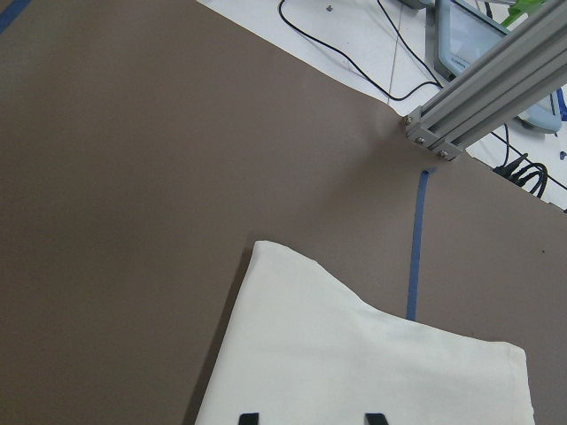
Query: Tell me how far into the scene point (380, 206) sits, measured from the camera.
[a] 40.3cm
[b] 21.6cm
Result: a
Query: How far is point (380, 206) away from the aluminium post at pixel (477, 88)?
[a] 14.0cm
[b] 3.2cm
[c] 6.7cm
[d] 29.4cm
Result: a
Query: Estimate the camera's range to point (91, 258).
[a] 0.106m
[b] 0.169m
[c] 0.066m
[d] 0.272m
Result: d
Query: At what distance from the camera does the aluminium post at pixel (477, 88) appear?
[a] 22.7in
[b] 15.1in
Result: b
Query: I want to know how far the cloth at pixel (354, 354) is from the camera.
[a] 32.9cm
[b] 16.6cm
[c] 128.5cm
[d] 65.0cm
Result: a
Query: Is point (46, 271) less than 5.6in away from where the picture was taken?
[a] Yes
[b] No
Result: b
